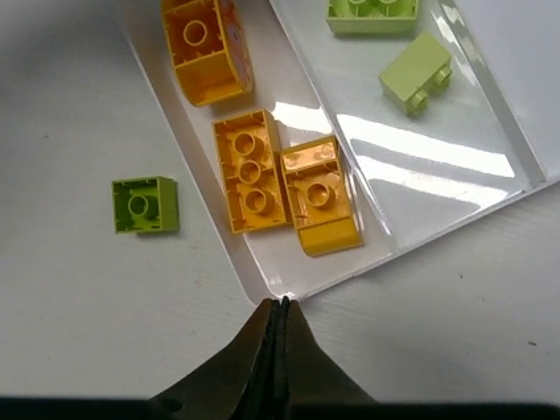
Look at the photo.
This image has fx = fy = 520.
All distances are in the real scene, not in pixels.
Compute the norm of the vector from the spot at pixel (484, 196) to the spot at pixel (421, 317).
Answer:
Best guess: 75 mm.
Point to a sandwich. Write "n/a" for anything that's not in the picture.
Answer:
n/a
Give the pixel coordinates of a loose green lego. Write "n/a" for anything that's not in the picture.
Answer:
(145, 206)
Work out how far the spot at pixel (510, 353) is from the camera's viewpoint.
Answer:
Close to 269 mm.
